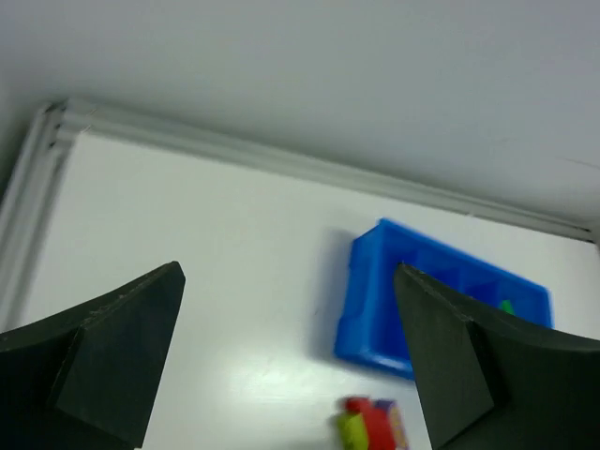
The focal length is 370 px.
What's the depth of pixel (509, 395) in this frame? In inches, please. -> 2.6 in
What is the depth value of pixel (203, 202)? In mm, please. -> 514 mm
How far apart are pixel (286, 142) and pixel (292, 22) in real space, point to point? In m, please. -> 0.222 m
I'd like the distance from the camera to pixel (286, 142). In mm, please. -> 603 mm
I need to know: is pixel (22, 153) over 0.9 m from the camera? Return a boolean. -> False
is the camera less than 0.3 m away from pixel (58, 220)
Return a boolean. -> False
